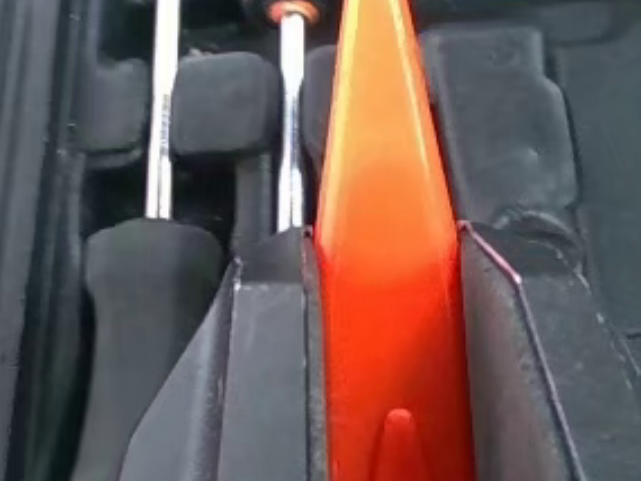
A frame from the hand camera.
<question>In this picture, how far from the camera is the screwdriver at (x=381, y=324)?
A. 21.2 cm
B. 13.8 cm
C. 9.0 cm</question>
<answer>C</answer>
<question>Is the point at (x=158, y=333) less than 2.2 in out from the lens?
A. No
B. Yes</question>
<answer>A</answer>
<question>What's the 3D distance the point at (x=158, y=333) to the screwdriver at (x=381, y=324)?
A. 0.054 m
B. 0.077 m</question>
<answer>A</answer>
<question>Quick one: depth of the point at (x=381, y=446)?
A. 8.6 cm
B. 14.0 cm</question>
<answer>A</answer>
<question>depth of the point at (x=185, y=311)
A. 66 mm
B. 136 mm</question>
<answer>B</answer>
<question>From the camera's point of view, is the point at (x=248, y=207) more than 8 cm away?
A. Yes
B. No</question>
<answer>A</answer>
